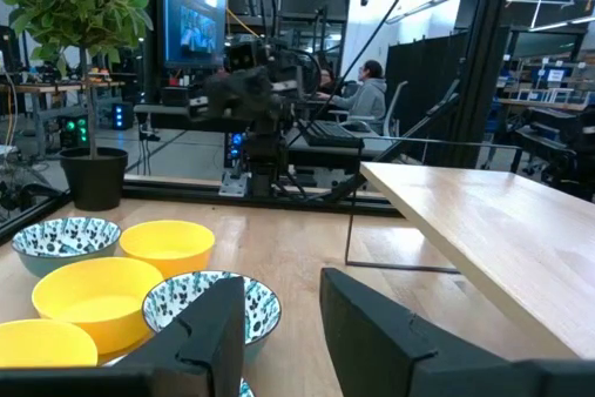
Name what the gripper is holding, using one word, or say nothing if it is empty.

Nothing

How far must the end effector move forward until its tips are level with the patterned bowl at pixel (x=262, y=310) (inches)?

Approx. 8.0 inches.

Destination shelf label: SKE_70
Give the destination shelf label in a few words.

SKE_70

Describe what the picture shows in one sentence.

A black gripper is over a wooden table with yellow and patterned bowls, with a potted plant, robotic equipment and a seated person in a workshop behind it.

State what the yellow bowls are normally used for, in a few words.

Holding or serving food

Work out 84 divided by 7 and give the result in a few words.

12

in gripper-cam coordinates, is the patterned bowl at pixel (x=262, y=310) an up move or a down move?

Looks like down.

